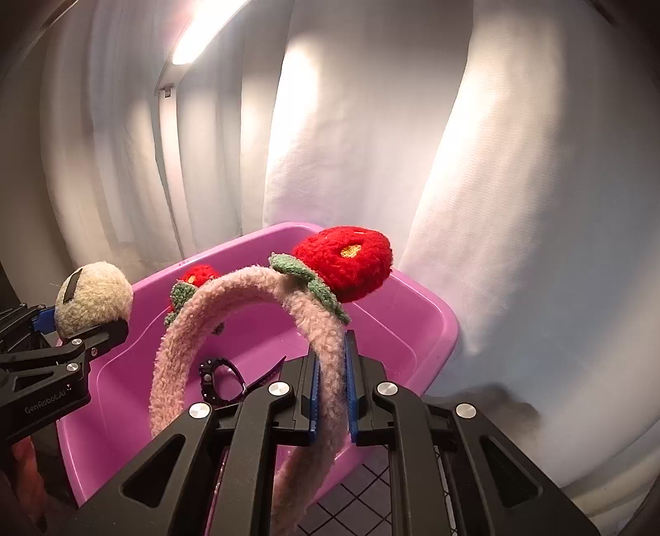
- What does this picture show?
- A black gripper is holding a fuzzy pink headband with red decorations over a pink plastic bin, in front of white curtains.
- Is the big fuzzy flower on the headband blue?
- No, the big fuzzy flower on the headband is red with a yellow center.
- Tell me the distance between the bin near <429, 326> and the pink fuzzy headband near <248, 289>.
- Straight line: 6.8 inches.
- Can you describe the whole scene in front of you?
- Your gripper is holding a fuzzy pink headband decorated with red flower-like shapes and green leaves, above a pink bin with a small black item inside. On the left, another black gripper is next to a round, cream-colored fuzzy object. White curtains hang behind everything, with a bright light shining near the top.
